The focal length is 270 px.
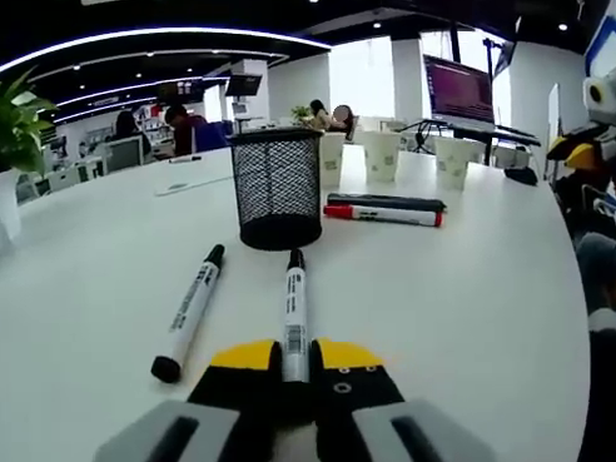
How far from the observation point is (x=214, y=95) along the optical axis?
5.389 m

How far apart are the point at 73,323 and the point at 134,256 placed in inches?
4.15

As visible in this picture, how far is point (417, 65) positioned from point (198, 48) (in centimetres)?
430.9

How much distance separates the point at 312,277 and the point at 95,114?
686.4 centimetres

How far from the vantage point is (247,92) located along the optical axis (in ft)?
10.880

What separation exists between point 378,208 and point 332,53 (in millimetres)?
5991

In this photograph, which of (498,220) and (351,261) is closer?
(351,261)

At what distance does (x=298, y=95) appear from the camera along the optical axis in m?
5.486

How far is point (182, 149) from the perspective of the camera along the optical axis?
7.366 feet

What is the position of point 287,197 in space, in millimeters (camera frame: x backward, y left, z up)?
(-213, 17, 27)

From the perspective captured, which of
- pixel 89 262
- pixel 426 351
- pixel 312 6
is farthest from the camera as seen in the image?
pixel 312 6

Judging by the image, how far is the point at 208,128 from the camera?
2165 mm

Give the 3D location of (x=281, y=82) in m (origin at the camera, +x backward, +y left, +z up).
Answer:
(-5.646, 0.601, 3.591)

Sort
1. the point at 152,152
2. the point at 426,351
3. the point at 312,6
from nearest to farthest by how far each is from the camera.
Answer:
the point at 426,351, the point at 152,152, the point at 312,6

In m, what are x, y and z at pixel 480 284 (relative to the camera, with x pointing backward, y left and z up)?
(-0.167, -0.131, -0.041)

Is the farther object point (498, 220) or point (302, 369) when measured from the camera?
point (498, 220)

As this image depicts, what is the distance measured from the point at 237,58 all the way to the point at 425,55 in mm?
6129

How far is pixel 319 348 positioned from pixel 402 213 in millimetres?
207

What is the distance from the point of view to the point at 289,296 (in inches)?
6.10

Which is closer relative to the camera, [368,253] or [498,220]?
[368,253]

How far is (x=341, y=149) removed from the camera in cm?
39.1

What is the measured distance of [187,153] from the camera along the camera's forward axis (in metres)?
2.255

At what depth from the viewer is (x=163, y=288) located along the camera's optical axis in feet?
0.581
